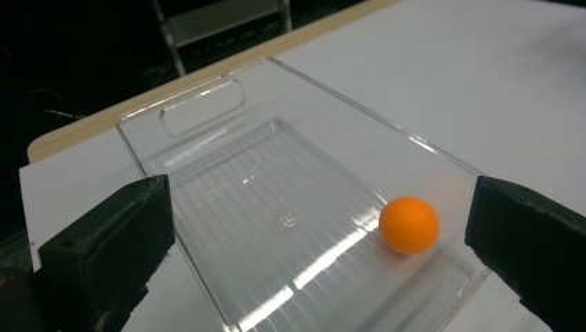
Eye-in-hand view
Pick the farther one: the orange ball or the tray.

The tray.

Now find how far the tray located at (288, 162) is from the orange ball located at (408, 219). Report lengths in cm. Round it.

14 centimetres.

Can I get the width of the orange ball in cm? Round it.

4 centimetres.

